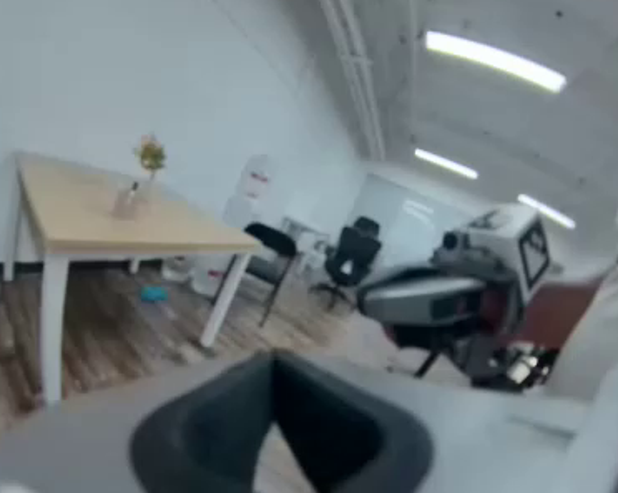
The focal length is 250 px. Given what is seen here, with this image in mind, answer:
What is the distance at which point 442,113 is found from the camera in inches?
172.97

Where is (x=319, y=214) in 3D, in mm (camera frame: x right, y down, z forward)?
(222, -628, 4985)

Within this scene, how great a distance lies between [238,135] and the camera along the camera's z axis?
2122mm

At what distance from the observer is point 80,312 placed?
104.2 cm

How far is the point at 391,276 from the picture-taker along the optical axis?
0.245 meters

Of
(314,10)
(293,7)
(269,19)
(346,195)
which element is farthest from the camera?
(346,195)

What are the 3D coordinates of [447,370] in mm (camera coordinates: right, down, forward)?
(1682, 1489, 2741)

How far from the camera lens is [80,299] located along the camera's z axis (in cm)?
111.4

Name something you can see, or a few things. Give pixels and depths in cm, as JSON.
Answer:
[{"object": "table", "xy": [110, 226], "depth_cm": 60.4}]

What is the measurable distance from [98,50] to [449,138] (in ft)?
19.937

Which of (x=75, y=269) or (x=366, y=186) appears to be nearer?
(x=75, y=269)

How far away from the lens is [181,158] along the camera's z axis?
5.552 ft

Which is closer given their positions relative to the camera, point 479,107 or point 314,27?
point 314,27

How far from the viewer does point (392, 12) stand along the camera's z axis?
8.154 feet

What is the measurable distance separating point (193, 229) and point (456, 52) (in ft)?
8.222

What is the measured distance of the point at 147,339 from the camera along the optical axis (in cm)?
119.9

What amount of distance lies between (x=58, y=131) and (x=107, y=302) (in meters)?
1.054

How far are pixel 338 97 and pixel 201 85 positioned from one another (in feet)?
8.656
